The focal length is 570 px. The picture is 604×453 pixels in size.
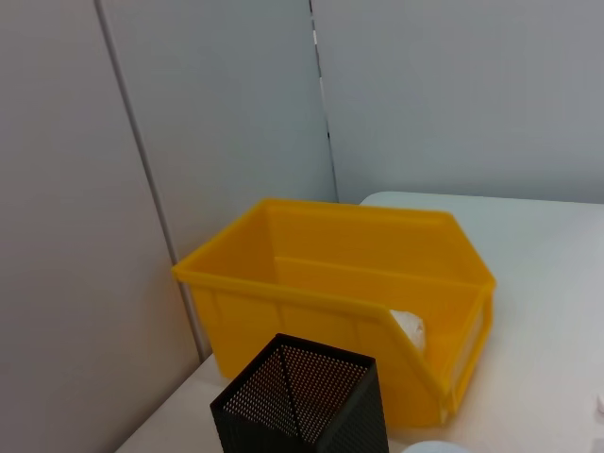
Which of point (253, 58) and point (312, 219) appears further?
point (253, 58)

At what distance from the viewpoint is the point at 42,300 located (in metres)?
0.394

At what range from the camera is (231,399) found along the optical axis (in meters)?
0.338

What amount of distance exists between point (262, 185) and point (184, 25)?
7.94 inches

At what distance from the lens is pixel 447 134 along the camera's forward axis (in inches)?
30.17

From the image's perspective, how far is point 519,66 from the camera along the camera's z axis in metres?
0.690

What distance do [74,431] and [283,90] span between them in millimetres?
445

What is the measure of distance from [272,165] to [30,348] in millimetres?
354

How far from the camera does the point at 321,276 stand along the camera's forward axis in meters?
0.543

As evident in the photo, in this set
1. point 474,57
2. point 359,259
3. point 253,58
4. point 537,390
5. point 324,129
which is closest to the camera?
point 537,390

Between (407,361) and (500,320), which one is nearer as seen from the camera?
(407,361)

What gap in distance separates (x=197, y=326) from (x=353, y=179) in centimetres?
40.4

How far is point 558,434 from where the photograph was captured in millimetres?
399

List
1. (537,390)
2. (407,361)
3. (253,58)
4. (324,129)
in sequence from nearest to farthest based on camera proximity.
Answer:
(407,361)
(537,390)
(253,58)
(324,129)

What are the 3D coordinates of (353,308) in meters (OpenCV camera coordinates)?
(0.038, 0.052, 0.376)

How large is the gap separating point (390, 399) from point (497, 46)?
47.3 cm

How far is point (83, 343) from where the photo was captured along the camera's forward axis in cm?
42.7

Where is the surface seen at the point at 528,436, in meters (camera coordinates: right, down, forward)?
(0.161, 0.144, 0.402)

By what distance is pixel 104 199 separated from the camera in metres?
0.430

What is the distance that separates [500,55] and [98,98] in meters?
0.488

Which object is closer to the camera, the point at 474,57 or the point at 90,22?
the point at 90,22

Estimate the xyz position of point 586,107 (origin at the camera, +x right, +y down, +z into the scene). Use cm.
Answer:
(34.0, -14.3, 67.9)

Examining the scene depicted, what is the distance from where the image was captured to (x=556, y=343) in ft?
1.571
